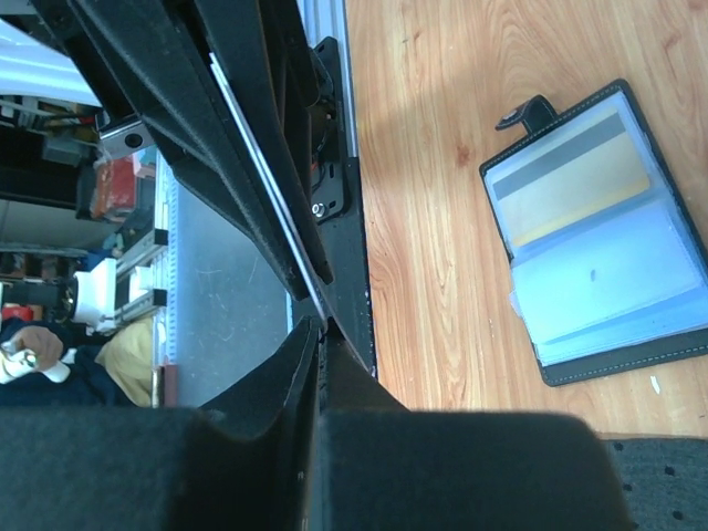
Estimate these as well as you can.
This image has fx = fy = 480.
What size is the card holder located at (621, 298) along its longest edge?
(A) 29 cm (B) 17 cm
(B) 17 cm
